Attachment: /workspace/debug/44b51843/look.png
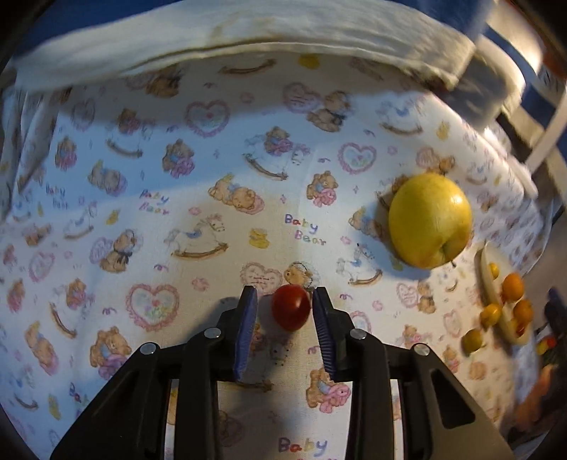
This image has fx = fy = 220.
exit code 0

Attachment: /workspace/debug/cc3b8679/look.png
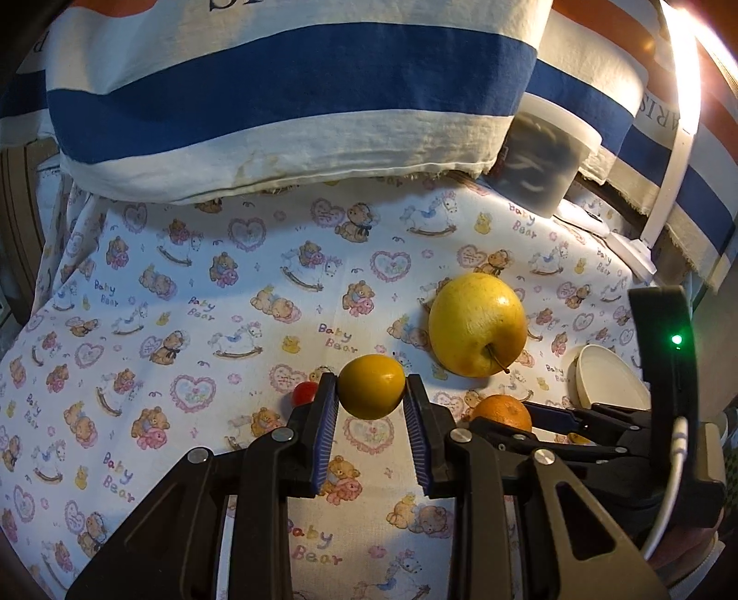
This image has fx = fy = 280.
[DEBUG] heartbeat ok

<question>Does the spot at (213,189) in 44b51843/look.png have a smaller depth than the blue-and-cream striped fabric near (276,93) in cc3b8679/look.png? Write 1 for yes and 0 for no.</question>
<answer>0</answer>
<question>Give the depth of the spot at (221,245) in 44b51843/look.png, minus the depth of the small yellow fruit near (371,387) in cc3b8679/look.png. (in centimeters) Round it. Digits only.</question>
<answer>5</answer>
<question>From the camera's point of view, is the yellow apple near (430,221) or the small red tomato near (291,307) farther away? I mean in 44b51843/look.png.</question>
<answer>yellow apple</answer>
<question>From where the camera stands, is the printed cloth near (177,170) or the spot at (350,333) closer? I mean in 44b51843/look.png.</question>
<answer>spot at (350,333)</answer>
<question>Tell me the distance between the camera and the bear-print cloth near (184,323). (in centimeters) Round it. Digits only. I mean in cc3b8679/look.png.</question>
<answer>21</answer>
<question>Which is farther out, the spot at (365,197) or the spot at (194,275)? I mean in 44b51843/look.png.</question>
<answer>spot at (365,197)</answer>
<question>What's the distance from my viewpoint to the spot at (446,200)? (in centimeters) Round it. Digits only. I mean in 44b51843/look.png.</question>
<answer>14</answer>
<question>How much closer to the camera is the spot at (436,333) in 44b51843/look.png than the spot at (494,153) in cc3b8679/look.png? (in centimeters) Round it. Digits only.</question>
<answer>3</answer>
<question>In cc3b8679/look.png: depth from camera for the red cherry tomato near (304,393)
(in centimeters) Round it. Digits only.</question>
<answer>18</answer>
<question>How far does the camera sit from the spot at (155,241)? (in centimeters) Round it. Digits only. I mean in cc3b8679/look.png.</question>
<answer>21</answer>
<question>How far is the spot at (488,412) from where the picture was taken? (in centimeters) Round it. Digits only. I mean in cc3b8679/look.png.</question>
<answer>18</answer>
